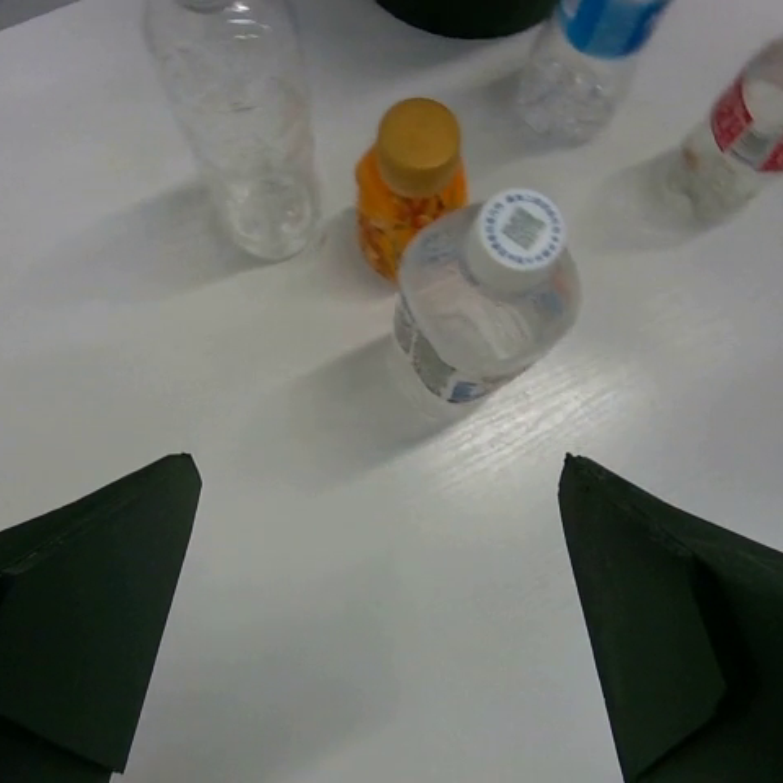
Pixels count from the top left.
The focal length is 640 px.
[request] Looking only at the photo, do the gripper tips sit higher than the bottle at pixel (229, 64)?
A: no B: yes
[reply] A: no
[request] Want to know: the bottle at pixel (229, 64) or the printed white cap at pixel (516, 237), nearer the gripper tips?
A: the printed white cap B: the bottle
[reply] A: the printed white cap
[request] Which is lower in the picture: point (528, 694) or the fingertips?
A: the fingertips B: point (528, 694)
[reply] B: point (528, 694)
